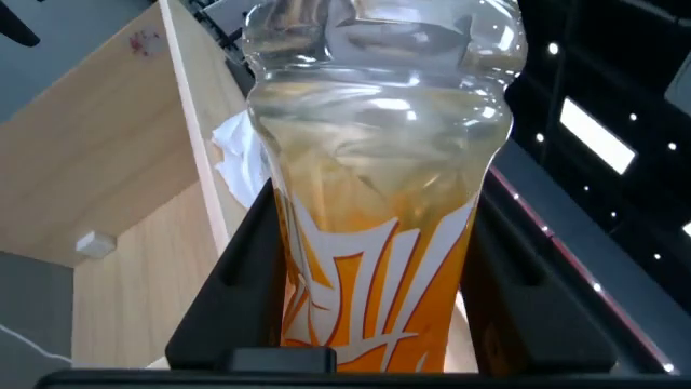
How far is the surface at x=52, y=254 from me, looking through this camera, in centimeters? 116.7 centimeters.
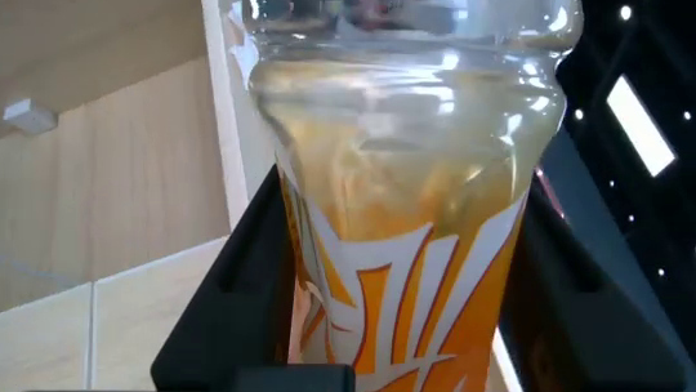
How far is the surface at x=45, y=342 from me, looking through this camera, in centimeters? 36.1 centimeters.
